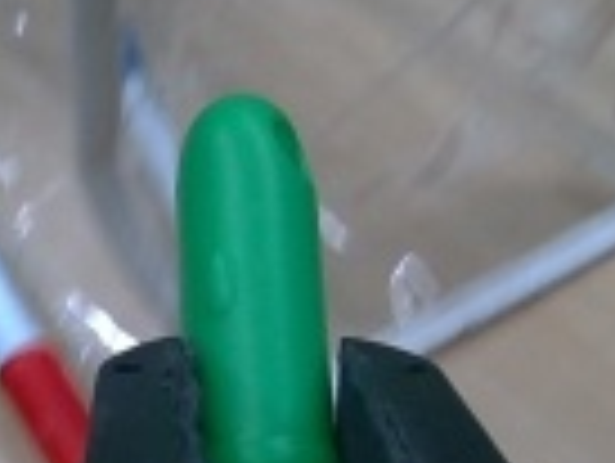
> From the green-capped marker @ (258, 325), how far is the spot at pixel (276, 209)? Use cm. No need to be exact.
2
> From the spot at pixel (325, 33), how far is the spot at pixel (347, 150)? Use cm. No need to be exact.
7
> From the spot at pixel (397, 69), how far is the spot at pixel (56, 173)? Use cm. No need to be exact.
14
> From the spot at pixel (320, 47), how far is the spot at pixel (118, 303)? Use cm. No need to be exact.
15
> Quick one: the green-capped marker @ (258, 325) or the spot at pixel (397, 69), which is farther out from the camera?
spot at pixel (397, 69)
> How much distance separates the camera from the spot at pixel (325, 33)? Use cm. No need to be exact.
38
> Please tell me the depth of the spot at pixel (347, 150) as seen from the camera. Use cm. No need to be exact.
33
